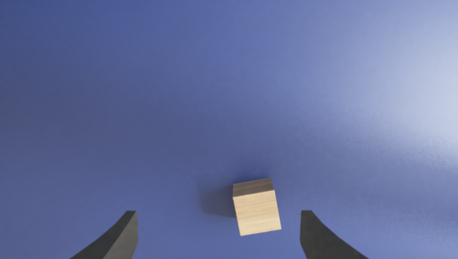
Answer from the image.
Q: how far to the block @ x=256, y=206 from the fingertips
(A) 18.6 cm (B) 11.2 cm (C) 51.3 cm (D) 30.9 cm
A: B
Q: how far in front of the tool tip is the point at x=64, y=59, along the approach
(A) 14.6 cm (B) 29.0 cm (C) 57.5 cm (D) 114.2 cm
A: A
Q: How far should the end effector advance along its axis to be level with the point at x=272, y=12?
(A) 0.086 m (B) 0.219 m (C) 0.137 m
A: C
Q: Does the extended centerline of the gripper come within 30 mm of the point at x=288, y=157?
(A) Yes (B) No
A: B
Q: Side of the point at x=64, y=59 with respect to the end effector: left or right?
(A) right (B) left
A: B
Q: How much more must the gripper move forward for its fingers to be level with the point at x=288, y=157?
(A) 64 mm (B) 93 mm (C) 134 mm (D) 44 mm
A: C
